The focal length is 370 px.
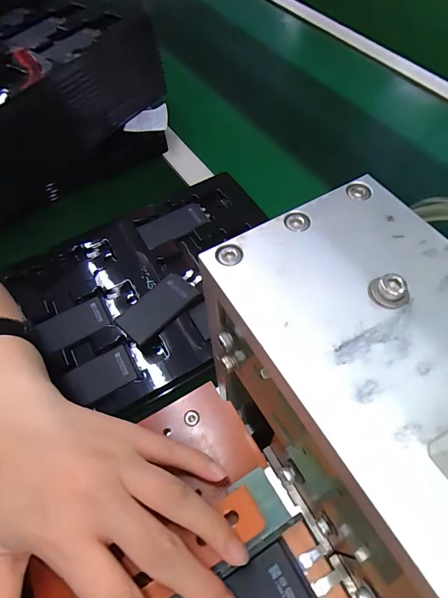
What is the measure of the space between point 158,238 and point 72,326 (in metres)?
0.14

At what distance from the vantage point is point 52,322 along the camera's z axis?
392mm

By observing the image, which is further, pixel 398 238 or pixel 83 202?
pixel 83 202

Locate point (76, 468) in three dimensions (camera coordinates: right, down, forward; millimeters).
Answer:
(-73, 84, 181)

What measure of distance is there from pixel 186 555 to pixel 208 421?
7.6 cm

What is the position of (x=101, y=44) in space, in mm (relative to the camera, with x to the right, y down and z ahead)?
(-156, -323, 461)

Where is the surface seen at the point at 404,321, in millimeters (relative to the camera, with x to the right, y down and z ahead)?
(57, 7, 116)

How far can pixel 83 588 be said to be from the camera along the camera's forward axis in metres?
0.16

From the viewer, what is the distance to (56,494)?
0.569ft

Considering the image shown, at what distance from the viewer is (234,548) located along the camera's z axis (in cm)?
17.8

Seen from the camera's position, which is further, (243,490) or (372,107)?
(372,107)

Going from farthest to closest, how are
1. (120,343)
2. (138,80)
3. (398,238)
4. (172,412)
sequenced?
(138,80) → (120,343) → (172,412) → (398,238)

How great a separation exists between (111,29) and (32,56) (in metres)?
0.11

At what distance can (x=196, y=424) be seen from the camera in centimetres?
23.4

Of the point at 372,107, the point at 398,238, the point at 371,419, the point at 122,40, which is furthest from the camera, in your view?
the point at 372,107

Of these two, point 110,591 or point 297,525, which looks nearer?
point 110,591

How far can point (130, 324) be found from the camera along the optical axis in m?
0.37

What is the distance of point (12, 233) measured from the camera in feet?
1.57

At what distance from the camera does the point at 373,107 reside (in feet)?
2.99

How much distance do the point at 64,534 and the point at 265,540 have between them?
0.10m

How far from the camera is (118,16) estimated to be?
48.4 centimetres
